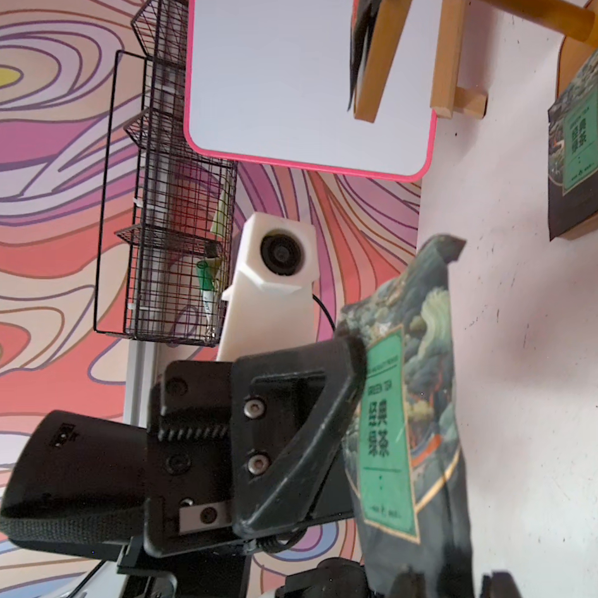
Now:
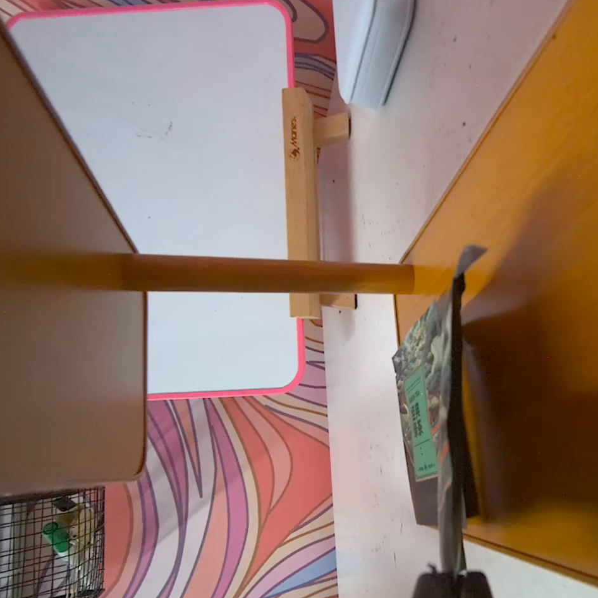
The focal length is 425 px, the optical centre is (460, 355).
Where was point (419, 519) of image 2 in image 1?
[553, 234]
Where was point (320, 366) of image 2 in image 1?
[413, 205]
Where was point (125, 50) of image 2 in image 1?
out of view
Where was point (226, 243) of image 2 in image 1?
hidden
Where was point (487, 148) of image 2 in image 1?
out of view
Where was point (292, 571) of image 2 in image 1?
hidden
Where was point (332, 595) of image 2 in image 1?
hidden
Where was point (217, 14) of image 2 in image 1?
out of view
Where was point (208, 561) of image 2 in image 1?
hidden
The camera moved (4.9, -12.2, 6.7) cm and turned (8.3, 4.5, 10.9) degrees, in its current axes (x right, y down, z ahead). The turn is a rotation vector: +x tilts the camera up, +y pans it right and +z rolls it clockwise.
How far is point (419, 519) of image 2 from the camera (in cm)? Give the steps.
Match in image 1: (553, 234)
Lens distortion: small, but non-square pixels can throw off triangulation
Estimated depth ≈ 21.8 cm
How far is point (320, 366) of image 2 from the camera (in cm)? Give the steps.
Match in image 1: (413, 205)
Lens distortion: small, but non-square pixels can throw off triangulation
Estimated depth ≈ 67.2 cm
